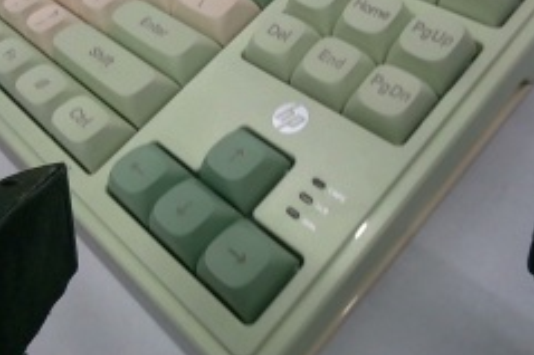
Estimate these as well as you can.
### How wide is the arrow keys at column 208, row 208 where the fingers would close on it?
1.6 cm.

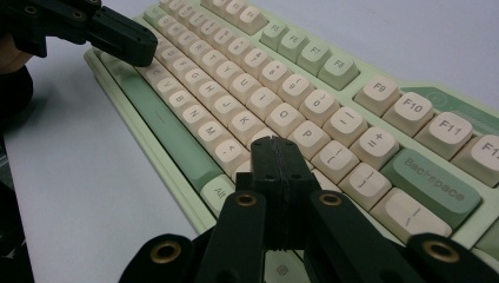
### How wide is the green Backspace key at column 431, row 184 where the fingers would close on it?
1.7 cm.

